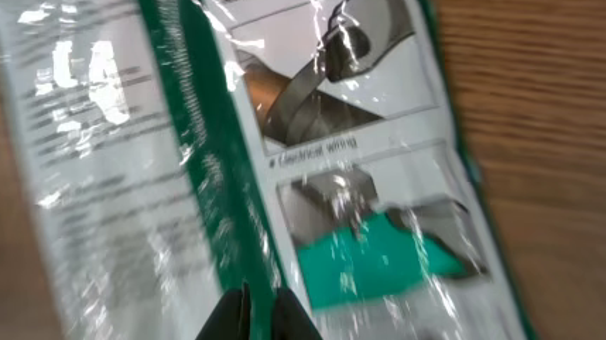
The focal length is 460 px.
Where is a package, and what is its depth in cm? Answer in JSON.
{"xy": [243, 157], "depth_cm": 14.6}
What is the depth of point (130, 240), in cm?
14.9
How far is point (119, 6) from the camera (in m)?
0.153
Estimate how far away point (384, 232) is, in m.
0.137
